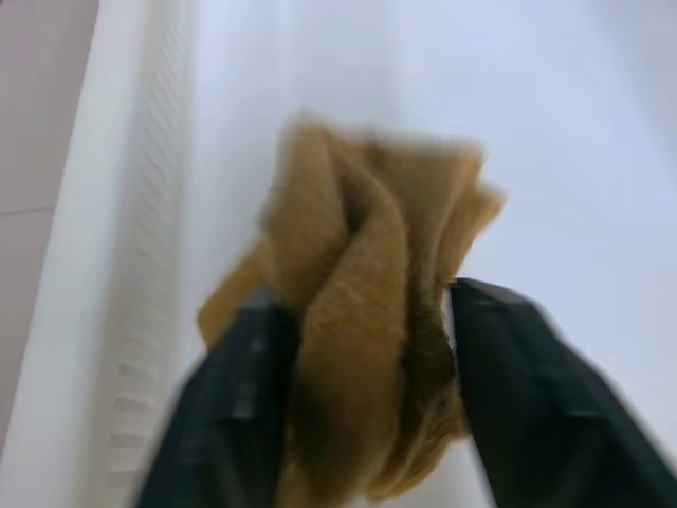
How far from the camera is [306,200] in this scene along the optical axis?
0.09m

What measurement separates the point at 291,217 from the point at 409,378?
4.1 cm

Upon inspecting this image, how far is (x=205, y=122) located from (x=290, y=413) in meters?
0.15

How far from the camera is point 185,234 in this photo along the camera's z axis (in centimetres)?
15.9

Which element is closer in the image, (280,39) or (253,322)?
(253,322)

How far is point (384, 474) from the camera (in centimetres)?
8.2

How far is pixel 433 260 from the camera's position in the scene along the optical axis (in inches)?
3.60

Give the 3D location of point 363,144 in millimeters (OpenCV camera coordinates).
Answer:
(8, -28, 107)

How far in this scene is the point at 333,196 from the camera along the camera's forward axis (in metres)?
0.09

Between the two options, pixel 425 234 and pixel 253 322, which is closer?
pixel 253 322

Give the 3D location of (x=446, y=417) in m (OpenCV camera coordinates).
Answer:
(0.023, 0.033, 0.084)

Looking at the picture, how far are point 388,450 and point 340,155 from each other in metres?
0.06

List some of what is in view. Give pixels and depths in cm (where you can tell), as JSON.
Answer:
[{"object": "basket", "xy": [127, 316]}, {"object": "mustard sock", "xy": [366, 316], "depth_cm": 7.5}]

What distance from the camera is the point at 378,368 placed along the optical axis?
7.4cm

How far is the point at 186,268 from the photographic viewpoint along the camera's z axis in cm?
15.5

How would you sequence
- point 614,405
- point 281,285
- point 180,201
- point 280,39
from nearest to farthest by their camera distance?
point 614,405, point 281,285, point 180,201, point 280,39

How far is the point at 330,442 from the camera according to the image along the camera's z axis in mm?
73

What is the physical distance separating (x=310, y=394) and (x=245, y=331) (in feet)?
0.06
